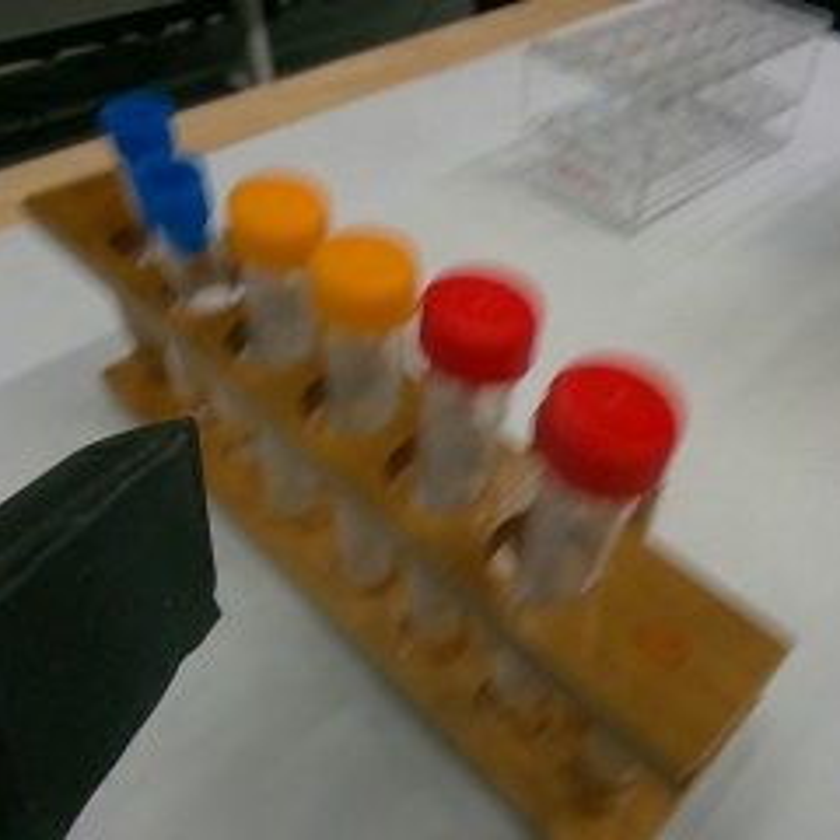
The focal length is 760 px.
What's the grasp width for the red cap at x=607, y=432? 21 millimetres
